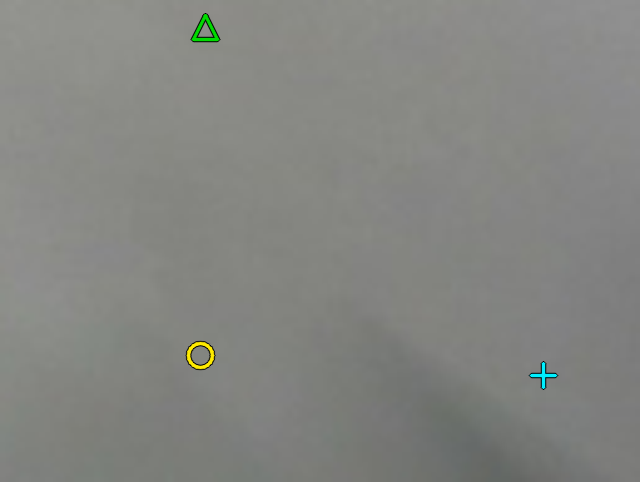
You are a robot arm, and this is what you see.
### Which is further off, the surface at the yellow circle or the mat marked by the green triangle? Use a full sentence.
Comparing how far the surface at the yellow circle and the mat marked by the green triangle are from the camera, the farther is the mat marked by the green triangle.

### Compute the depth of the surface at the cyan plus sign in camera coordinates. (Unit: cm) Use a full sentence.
From the viewpoint of this photo, the surface at the cyan plus sign is 14 cm away.

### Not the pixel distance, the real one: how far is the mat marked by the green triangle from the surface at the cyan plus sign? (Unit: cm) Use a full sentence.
The real-world distance between the mat marked by the green triangle and the surface at the cyan plus sign is approximately 7 cm.

